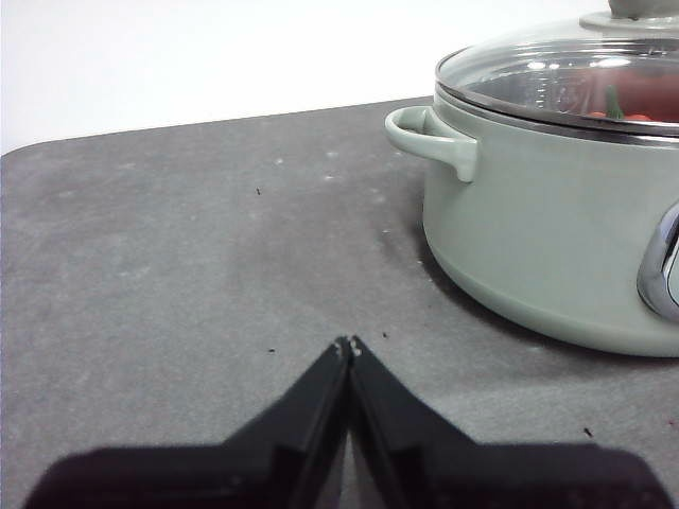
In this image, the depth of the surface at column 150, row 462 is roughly 2.2 in.
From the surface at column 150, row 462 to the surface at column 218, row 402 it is 9.2 in.
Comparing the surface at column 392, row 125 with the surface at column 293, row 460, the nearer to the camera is the surface at column 293, row 460.
